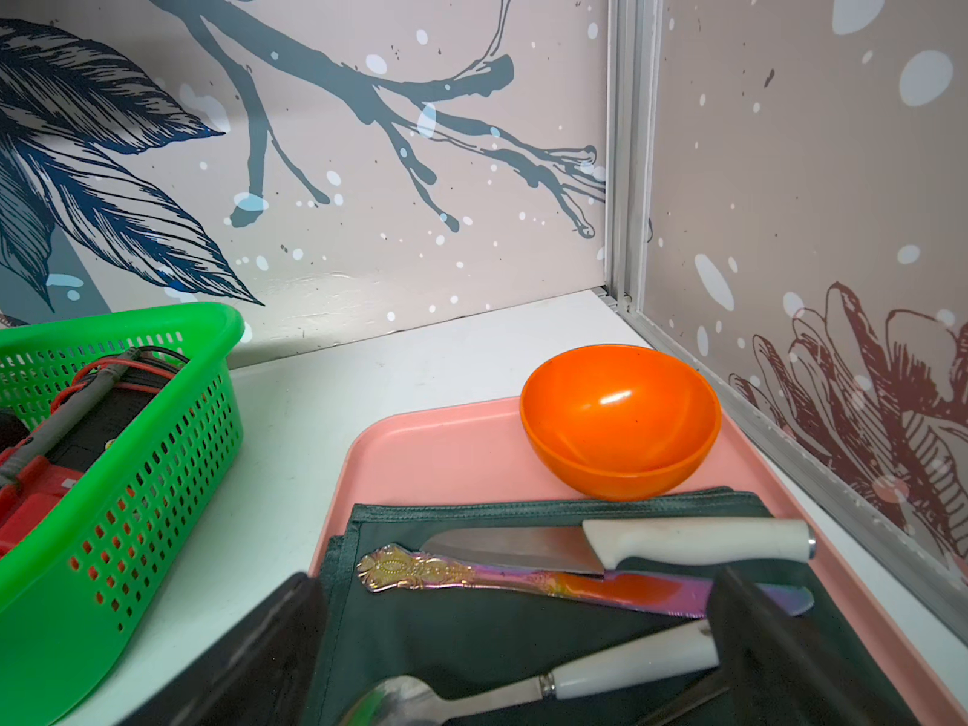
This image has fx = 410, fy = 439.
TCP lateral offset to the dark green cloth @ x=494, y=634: 1 cm to the left
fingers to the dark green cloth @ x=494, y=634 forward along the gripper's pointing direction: 6 cm
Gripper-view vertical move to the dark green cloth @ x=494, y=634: down
